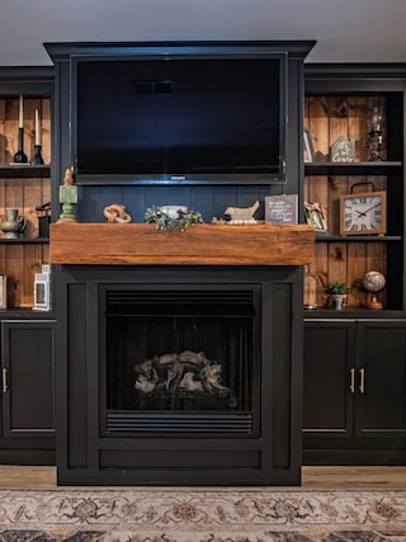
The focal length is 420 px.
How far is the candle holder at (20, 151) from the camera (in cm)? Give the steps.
Opposite edges: (20, 127), (20, 164)
Real size ≈ 26.0 cm
Size in the image = 164 − 127 = 37 px
Distance from the camera = focal length × real size ÷ size in the image = 420 × 26.0 ÷ 37 = 295.1 cm
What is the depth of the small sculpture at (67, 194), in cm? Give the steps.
Opposite edges: (69, 167), (67, 222)
Real size ≈ 33.1 cm
Size in the image = √((69 − 67)² + (222 − 167)²) = 55 px
Distance from the camera = focal length × real size ÷ size in the image = 420 × 33.1 ÷ 55 = 252.8 cm
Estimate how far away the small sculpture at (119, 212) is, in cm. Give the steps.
Opposite edges: (103, 215), (130, 215)
Real size ≈ 16.0 cm
Size in the image = 130 − 103 = 27 px
Distance from the camera = focal length × real size ÷ size in the image = 420 × 16.0 ÷ 27 = 248.9 cm
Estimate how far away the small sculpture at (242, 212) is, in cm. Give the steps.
Opposite edges: (224, 213), (259, 206)
Real size ≈ 21.3 cm
Size in the image = √((259 − 224)² + (213 − 206)²) = 36 px
Distance from the camera = focal length × real size ÷ size in the image = 420 × 21.3 ÷ 36 = 248.5 cm
